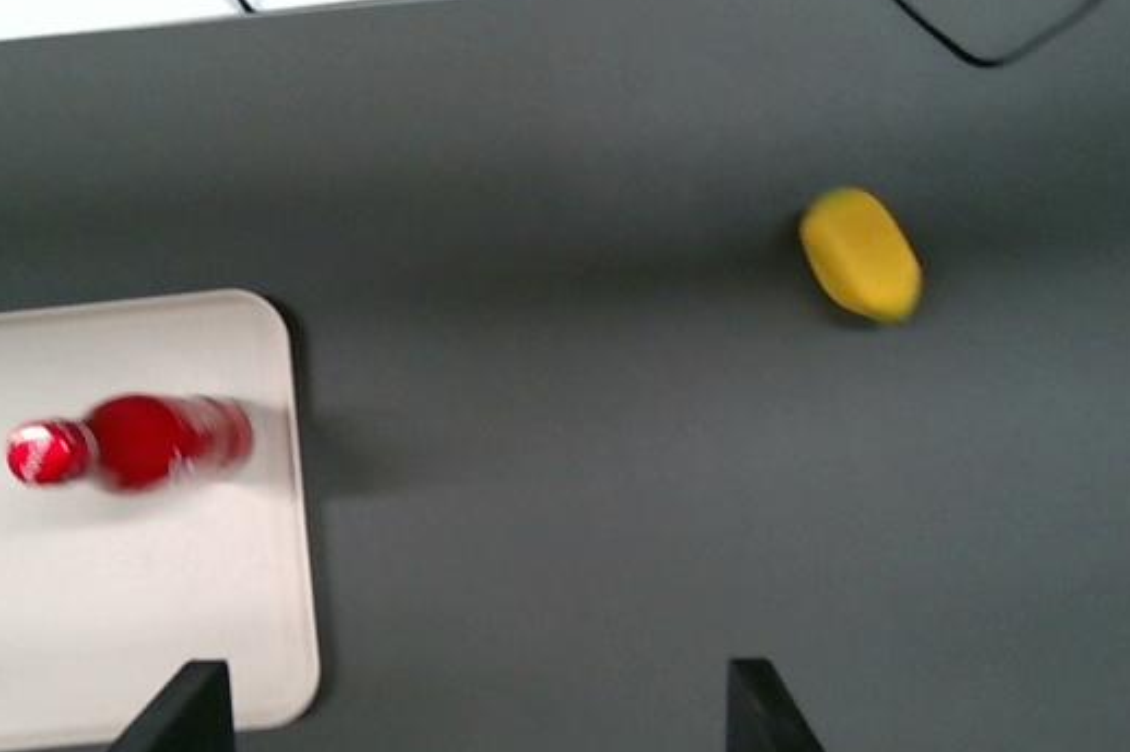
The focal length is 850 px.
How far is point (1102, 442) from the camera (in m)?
0.527
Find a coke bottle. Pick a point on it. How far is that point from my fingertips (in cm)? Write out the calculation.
Where the fingertips would meet: at (471, 674), depth ~ 15.5 cm
Coke bottle: at (143, 440), depth ~ 39.8 cm
Forward = object depth - fingertip depth = 39.8 - 15.5 = 24.3 cm
Right of the fingertips ~ -17.1 cm
Down from the fingertips ~ -2.7 cm
Total distance = sqrt(forward**2 + right**2 + down**2) = sqrt(24.3**2 + (-17.1)**2 + (-2.7)**2) = 29.8 cm
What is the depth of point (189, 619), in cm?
52.1
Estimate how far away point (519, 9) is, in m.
0.534
